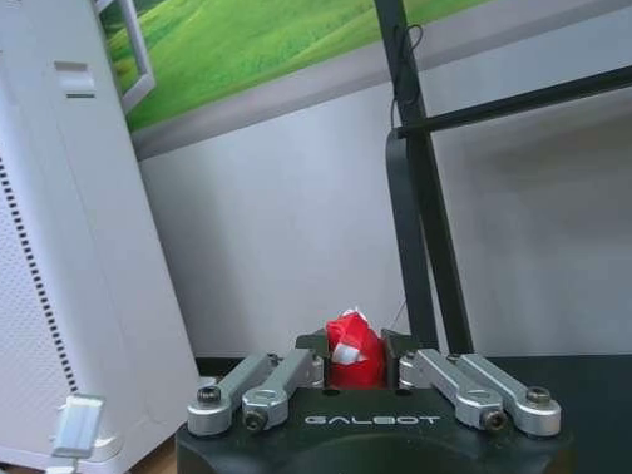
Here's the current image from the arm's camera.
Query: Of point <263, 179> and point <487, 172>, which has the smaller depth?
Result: That's point <487, 172>.
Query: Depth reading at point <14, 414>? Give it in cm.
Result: Its depth is about 109.3 cm.
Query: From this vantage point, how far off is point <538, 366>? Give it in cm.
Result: The camera is 93.5 cm from point <538, 366>.
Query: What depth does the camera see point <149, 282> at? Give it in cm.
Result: That's 110.3 cm.
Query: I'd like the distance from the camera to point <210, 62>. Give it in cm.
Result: Close to 123.8 cm.
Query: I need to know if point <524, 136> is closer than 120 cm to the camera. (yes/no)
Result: Yes.
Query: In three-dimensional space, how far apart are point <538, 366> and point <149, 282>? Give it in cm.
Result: Looks like 83.4 cm.
